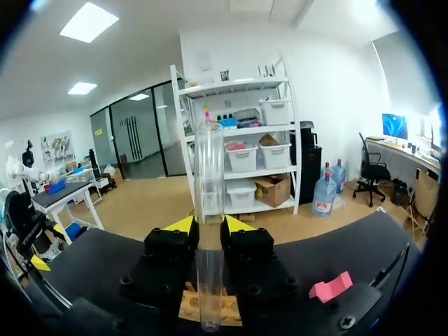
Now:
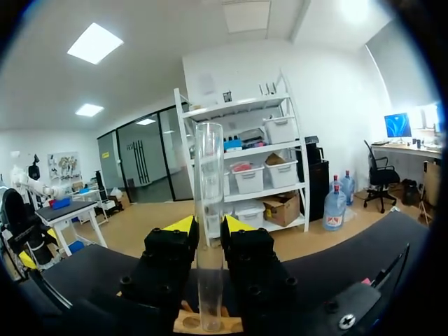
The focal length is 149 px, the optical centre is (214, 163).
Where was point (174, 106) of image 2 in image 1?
[169, 81]
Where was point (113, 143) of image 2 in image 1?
[106, 119]
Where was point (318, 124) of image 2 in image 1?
[315, 110]
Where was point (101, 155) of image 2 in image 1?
[94, 133]
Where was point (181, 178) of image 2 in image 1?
[174, 153]
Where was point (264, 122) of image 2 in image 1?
[261, 103]
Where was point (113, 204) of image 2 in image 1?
[107, 182]
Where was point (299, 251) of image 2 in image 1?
[288, 233]
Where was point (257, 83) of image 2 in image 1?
[257, 64]
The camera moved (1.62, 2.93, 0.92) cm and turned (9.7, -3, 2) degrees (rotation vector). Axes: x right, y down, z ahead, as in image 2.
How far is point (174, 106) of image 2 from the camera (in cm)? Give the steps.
Match in image 1: (169, 81)
Lens distortion: too large to triangulate
Depth by eye ≈ 319.5 cm
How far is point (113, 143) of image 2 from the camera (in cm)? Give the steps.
Match in image 1: (106, 119)
Lens distortion: too large to triangulate
Depth by eye ≈ 370.3 cm
